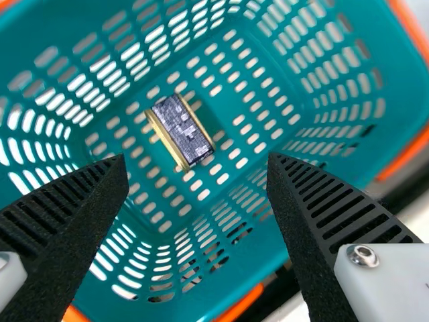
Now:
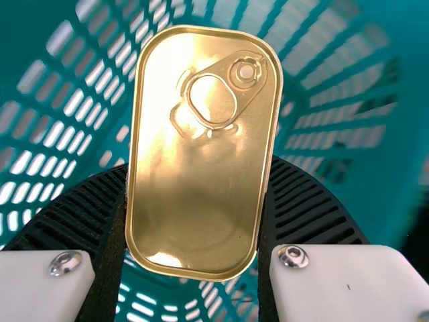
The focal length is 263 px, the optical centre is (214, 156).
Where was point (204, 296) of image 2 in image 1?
[176, 244]
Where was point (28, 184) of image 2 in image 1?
[70, 104]
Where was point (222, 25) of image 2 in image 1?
[264, 32]
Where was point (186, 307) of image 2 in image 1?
[159, 249]
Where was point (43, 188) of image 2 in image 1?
[77, 113]
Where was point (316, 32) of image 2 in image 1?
[336, 62]
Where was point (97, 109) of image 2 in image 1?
[142, 64]
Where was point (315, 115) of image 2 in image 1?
[314, 129]
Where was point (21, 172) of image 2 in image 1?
[70, 91]
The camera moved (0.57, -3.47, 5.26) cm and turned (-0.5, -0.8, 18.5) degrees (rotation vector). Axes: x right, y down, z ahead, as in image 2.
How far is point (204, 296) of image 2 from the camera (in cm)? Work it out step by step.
In image 1: (176, 244)
Lens distortion: small
Corrected for the turn = (176, 244) rotated by (0.5, 0.8, -18.5) degrees = (209, 248)
Parallax in y = 248 - 296 = -48 px
Pixels from centre = 248 - 156 = 92 px
Depth = (focal length · move down - pixels from centre · move ahead) / parallax = (263 · (-3.47) - 92 · 5.26) / (-48) = (-912.61 - 483.92) / (-48) = -1396.53 / (-48) = 29.1 cm
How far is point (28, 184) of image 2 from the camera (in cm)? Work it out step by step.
In image 1: (70, 104)
Lens distortion: small
Corrected for the turn = (70, 104) rotated by (0.5, 0.8, -18.5) degrees = (65, 150)
Parallax in x = 65 - 28 = 37 px
Pixels from centre = 65 - 214 = -149 px
Depth = (focal length · move right - pixels from centre · move ahead) / parallax = (263 · 0.57 - (-149) · 5.26) / 37 = (149.91 - (-783.74)) / 37 = 933.65 / 37 = 25.2 cm
